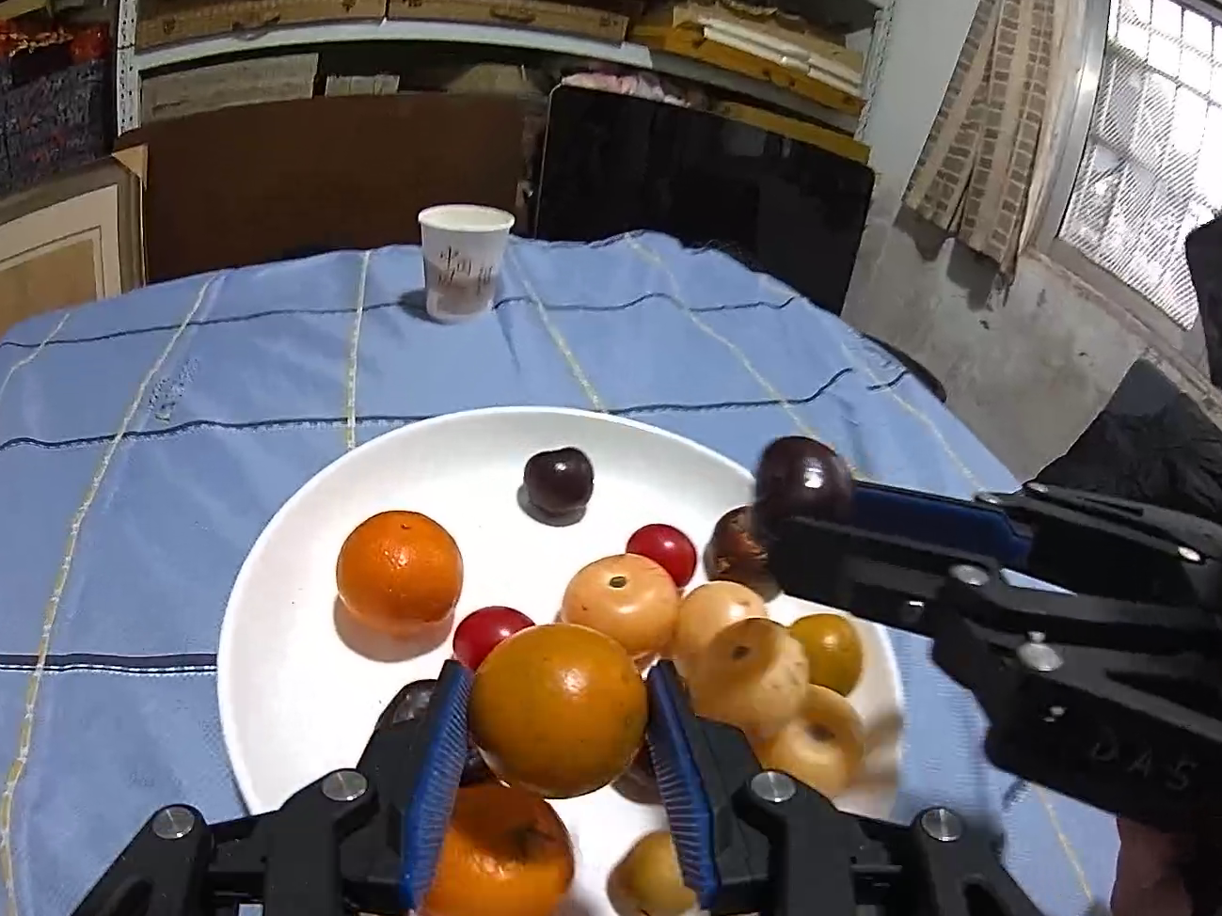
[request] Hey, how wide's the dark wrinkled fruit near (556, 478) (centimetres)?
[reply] 3.1 cm
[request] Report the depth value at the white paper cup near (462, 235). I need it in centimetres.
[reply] 37.3 cm
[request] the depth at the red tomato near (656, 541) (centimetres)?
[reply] 23.5 cm
